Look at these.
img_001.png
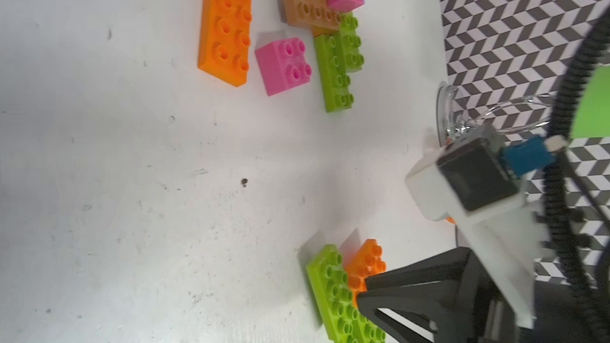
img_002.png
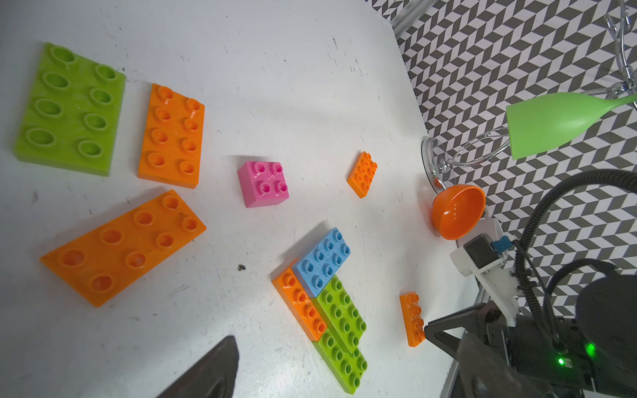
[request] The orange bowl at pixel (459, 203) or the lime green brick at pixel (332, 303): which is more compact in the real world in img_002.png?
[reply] lime green brick
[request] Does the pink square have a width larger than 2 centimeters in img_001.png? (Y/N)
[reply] Y
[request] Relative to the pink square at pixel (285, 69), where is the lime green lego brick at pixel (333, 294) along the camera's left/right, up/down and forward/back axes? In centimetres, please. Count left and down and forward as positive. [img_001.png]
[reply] -3.7, 15.7, 2.2
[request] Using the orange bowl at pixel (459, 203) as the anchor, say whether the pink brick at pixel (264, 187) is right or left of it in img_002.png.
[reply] left
